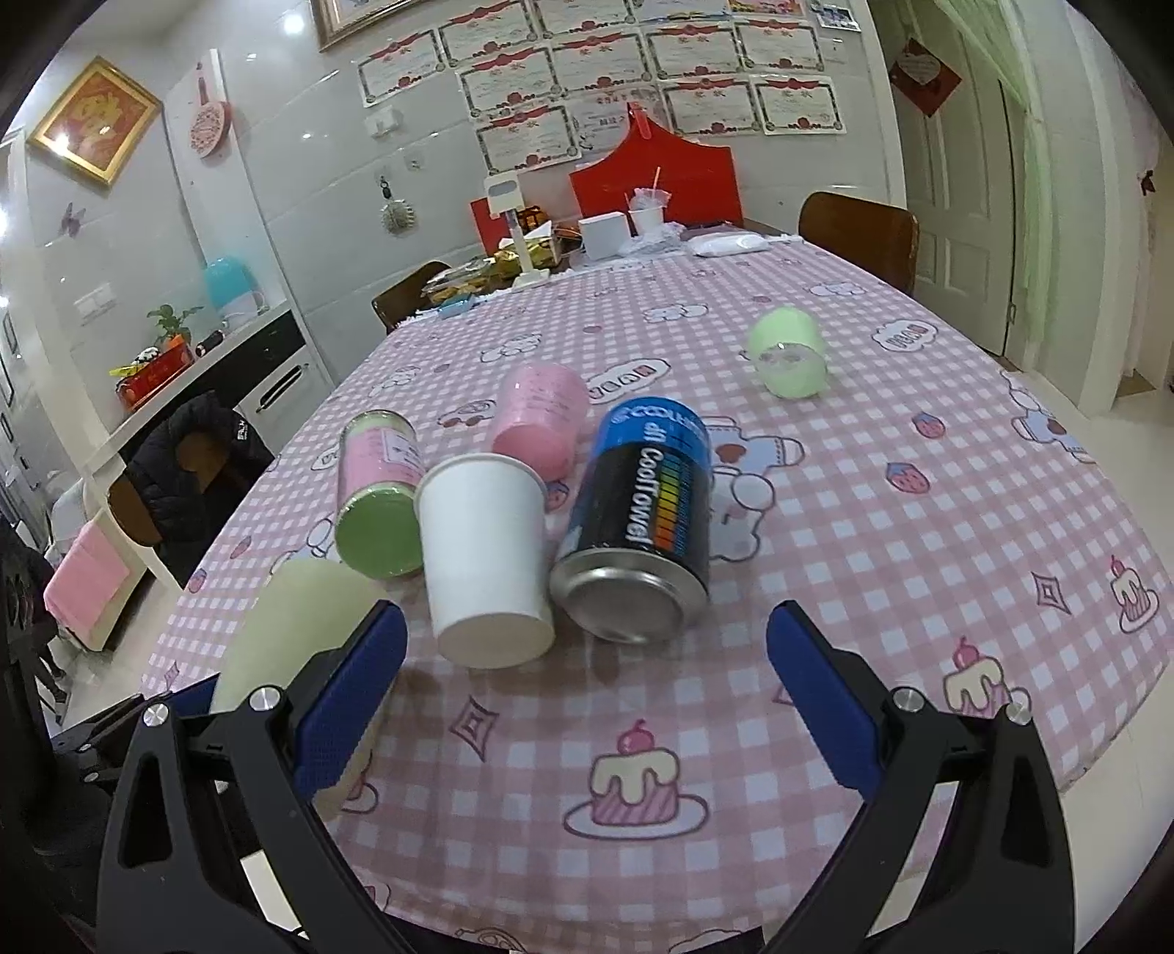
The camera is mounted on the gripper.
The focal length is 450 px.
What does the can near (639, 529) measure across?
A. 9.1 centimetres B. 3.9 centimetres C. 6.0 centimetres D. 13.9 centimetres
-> C
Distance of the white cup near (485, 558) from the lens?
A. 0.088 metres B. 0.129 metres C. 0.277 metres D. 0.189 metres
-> D
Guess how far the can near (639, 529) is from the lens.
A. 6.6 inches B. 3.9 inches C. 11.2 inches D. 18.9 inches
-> A
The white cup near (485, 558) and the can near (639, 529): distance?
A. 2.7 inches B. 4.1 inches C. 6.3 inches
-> A
